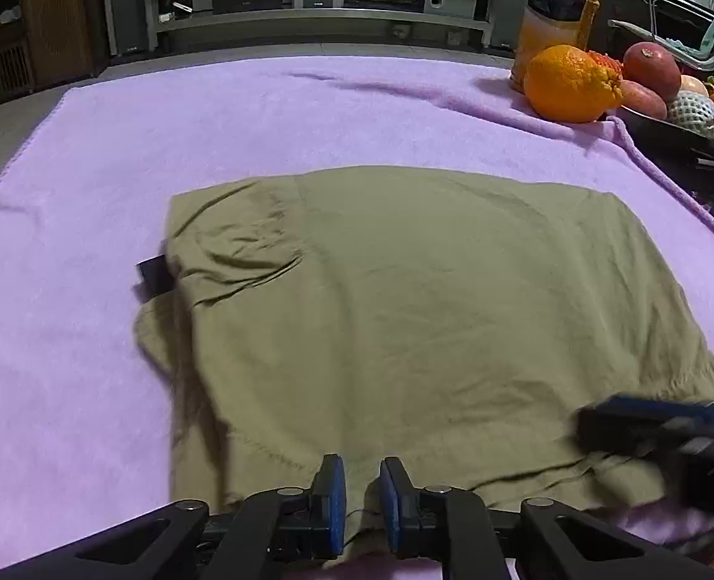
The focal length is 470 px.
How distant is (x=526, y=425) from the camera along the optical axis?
0.176 m

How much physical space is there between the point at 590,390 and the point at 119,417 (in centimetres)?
20.9

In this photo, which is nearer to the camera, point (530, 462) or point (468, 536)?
point (468, 536)

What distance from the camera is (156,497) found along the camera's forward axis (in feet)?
0.518

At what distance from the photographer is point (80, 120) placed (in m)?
0.437

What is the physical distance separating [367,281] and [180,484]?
0.372 ft

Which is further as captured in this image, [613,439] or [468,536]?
[613,439]

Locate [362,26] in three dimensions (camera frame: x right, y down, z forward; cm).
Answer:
(2.6, -140.3, 221.5)

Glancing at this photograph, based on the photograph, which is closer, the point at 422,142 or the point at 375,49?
the point at 422,142

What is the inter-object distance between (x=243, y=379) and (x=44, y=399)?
10.9 centimetres

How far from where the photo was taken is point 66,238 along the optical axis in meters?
0.277

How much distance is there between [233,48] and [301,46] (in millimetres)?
333

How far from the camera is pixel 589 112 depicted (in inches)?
17.49

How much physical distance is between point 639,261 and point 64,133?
0.529 meters

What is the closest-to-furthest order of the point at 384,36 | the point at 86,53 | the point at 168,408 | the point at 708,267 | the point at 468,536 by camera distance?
the point at 468,536
the point at 168,408
the point at 708,267
the point at 86,53
the point at 384,36

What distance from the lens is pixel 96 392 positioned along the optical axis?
191 mm

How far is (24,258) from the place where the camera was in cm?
26.1

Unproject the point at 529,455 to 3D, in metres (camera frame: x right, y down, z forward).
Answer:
(0.066, 0.061, 0.162)

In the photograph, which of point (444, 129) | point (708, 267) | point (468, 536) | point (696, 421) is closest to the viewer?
point (468, 536)

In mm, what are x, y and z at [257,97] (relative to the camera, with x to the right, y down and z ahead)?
(-104, -207, 463)

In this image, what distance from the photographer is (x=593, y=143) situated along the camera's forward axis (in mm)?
441

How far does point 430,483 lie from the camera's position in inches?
5.85

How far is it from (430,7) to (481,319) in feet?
8.035
